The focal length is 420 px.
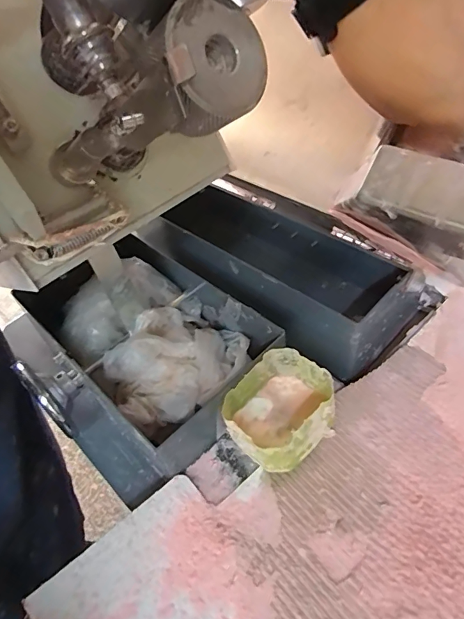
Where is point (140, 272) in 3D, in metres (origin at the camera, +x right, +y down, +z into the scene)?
(-0.108, -0.044, 0.497)

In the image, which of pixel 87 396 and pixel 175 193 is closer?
pixel 175 193

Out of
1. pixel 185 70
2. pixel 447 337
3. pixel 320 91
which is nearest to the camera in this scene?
pixel 185 70

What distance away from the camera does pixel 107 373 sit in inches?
17.58

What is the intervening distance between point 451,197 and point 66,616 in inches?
15.05

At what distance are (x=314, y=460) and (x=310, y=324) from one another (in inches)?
5.44

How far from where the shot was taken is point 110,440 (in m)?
0.47

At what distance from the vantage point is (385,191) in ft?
0.72

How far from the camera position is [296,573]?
0.33 m

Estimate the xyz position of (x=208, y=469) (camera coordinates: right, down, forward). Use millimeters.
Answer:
(-22, 149, 391)

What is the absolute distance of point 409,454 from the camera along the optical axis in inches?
14.78

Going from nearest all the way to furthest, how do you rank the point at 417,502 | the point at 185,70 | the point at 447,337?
the point at 185,70
the point at 417,502
the point at 447,337

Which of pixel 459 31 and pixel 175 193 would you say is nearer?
pixel 459 31

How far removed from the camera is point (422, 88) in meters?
0.24

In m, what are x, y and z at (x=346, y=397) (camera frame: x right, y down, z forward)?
(0.114, 0.087, 0.418)

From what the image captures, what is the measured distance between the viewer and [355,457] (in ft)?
1.26

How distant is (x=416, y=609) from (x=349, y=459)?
0.12m

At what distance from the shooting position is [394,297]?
431 mm

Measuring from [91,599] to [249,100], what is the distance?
14.25 inches

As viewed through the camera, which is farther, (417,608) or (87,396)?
(87,396)

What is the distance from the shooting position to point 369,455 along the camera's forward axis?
1.254ft

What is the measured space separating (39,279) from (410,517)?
0.34 m

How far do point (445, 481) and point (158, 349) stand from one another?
0.29 meters
